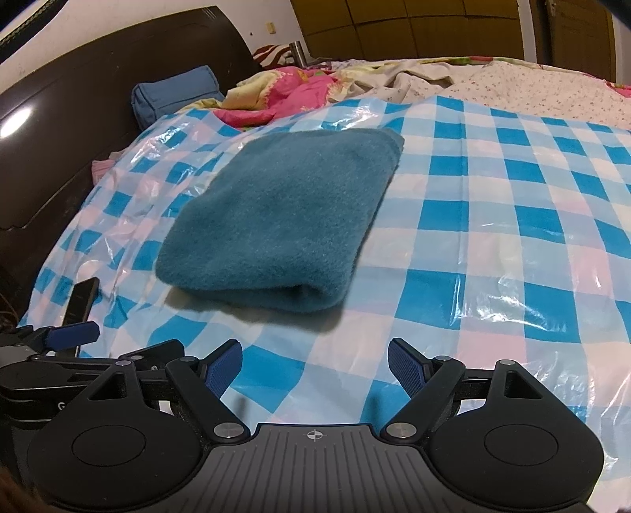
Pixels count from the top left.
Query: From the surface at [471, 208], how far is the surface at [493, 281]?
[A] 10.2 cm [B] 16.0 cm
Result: [A]
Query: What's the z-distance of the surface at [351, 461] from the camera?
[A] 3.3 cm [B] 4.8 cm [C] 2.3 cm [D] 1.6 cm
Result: [B]
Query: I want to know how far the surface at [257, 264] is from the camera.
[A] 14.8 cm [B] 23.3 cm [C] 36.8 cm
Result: [B]
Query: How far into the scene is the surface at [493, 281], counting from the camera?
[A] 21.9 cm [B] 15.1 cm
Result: [A]
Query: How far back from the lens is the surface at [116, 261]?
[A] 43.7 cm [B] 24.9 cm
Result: [A]
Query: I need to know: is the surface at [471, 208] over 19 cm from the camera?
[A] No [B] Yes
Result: [B]
